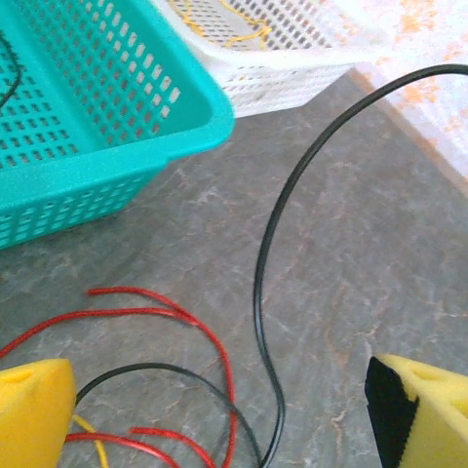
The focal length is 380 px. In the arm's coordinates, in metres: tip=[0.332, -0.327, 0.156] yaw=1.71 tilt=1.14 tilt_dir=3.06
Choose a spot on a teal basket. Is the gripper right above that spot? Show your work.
Teal basket: at (114, 101)
Where the gripper would land: (109, 449)
Error right in the image ≈ -0.040 m
Error up in the image ≈ 0.211 m
Image right, in the arm's axes = (cos(yaw), sin(yaw)) = (cos(1.71), sin(1.71)) = (-0.139, 0.990)
Image up, in the arm's axes = (-sin(yaw), cos(yaw)) = (-0.990, -0.139)
Move = error right × image right + error up × image up = -0.040 × (-0.139, 0.990) + 0.211 × (-0.990, -0.139) = (-0.203, -0.069) m
Target = tip + move = (0.332, -0.327) + (-0.203, -0.069) = (0.129, -0.396) m
Length of the move = √((-0.203)² + (-0.069)²) = 0.214 m
Lined up (within 0.02 m)? 0.214 ≥ 0.02, so no
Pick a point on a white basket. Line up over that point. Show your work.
White basket: at (293, 62)
Where the gripper would land: (109, 449)
Error right in the image ≈ 0.074 m
Error up in the image ≈ 0.239 m
Image right, in the arm's axes = (cos(yaw), sin(yaw)) = (cos(1.71), sin(1.71)) = (-0.139, 0.990)
Image up, in the arm's axes = (-sin(yaw), cos(yaw)) = (-0.990, -0.139)
Move = error right × image right + error up × image up = 0.074 × (-0.139, 0.990) + 0.239 × (-0.990, -0.139) = (-0.247, 0.040) m
Target = tip + move = (0.332, -0.327) + (-0.247, 0.040) = (0.085, -0.287) m
Length of the move = √((-0.247)² + 0.040²) = 0.250 m
Lined up before moving (within 0.02 m)? 0.250 ≥ 0.02, so no
